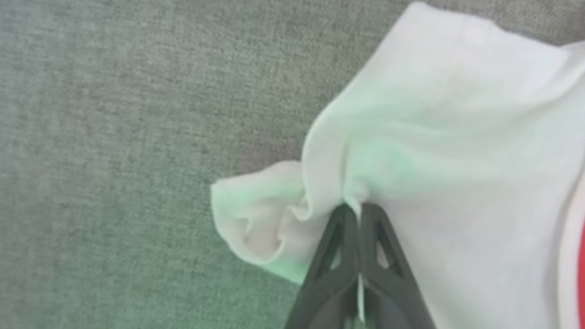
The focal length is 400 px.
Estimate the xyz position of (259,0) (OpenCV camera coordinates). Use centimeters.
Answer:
(-0.8, -4.2, 10.4)

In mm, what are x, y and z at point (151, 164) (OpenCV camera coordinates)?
(-36, 0, 110)

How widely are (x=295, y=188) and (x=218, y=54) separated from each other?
0.132ft

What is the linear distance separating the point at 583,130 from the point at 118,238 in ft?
0.39

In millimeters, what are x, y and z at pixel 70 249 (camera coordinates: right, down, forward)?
(-57, 22, 115)

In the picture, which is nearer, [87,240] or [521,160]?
[521,160]

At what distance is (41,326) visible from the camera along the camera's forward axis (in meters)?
0.12

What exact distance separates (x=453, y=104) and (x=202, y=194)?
67 millimetres

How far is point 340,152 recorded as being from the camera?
0.09m

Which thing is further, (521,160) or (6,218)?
(6,218)

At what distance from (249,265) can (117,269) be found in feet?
0.11

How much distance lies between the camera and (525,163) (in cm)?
8.6

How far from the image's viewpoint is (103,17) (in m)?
0.11

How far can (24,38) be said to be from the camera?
0.369ft

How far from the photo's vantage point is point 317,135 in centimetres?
9.2

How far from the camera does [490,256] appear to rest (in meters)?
0.09

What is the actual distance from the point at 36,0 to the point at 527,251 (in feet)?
0.45

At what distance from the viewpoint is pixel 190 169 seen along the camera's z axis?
0.11 m

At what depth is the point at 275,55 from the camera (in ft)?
0.34

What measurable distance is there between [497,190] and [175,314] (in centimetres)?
8.9
